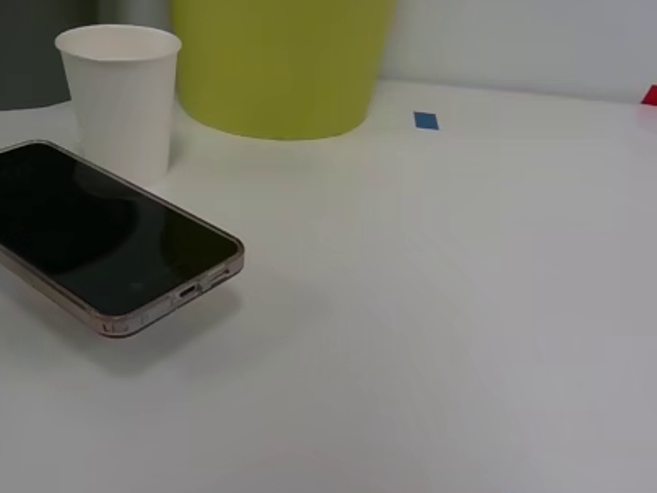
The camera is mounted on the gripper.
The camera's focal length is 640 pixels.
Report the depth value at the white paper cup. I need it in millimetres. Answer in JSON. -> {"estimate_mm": 351}
